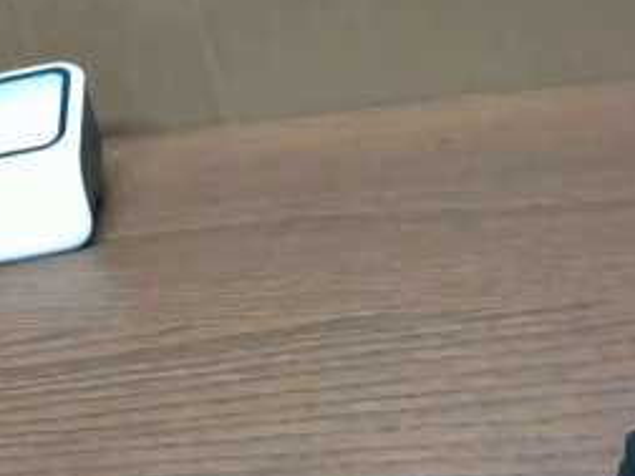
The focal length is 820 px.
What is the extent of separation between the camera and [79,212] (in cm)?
49.8

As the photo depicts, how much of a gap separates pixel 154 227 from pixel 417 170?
0.172 meters

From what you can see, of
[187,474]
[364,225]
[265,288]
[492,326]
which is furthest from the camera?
[364,225]

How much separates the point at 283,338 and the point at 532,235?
5.80 inches

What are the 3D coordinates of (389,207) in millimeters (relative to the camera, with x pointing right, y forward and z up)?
(42, 501, 19)

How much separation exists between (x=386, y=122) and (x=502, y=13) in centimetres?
11.1

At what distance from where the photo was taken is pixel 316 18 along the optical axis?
59.5 cm

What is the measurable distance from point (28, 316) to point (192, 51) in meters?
0.257

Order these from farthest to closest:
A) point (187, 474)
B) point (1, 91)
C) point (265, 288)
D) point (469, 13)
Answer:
point (469, 13) > point (1, 91) > point (265, 288) > point (187, 474)

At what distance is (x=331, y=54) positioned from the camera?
609mm

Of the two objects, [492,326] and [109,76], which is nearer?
[492,326]

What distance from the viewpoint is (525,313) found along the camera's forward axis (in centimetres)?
39.9

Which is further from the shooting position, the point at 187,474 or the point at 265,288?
the point at 265,288

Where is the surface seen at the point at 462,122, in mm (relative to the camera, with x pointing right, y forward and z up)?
(101, 583, 82)

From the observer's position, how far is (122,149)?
0.634 meters

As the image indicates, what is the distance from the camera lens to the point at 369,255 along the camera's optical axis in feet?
1.507

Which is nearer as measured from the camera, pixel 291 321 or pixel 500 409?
pixel 500 409

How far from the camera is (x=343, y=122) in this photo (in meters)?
0.615

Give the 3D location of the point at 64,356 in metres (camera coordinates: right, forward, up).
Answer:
(-0.132, 0.423, -0.062)

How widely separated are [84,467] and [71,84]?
0.913 feet

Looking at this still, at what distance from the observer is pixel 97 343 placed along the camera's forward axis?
1.402ft

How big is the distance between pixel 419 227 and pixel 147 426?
194 mm

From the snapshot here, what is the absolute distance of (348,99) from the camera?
62.8cm
